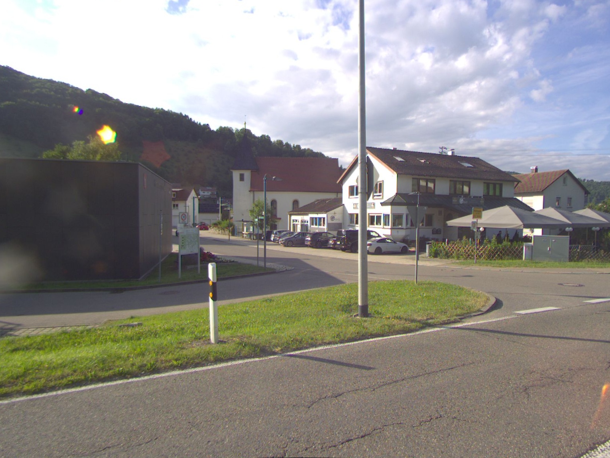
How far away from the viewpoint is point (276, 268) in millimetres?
19332

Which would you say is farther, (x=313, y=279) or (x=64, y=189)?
(x=64, y=189)

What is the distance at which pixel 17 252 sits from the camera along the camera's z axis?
1769cm

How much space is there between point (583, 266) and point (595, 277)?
499cm

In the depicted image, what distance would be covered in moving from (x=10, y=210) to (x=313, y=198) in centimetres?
4131

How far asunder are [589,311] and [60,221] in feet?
67.3

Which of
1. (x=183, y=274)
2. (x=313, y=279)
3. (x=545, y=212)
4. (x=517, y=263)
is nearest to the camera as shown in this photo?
(x=313, y=279)

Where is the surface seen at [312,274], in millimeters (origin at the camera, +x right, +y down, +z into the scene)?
(326, 1947, 16482)

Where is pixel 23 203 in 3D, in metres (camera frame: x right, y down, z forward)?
(-13.33, -1.16, 17.69)

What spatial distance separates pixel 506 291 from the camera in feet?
34.7

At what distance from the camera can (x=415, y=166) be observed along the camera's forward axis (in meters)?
36.9

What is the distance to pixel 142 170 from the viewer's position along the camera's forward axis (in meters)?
20.3

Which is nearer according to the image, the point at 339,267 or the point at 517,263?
the point at 339,267

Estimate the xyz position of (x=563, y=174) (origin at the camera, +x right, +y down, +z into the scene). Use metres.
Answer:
(33.63, -6.76, 49.02)

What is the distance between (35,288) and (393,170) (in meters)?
28.4

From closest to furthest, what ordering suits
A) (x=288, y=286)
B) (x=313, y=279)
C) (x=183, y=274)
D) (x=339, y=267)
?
(x=288, y=286), (x=313, y=279), (x=183, y=274), (x=339, y=267)

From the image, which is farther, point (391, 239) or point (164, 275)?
point (391, 239)

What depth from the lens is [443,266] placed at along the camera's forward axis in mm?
19780

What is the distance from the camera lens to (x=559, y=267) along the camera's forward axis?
738 inches

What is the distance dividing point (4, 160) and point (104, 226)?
511 centimetres

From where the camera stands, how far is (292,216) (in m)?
54.1

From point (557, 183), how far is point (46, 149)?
250ft

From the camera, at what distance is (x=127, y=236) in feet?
61.6
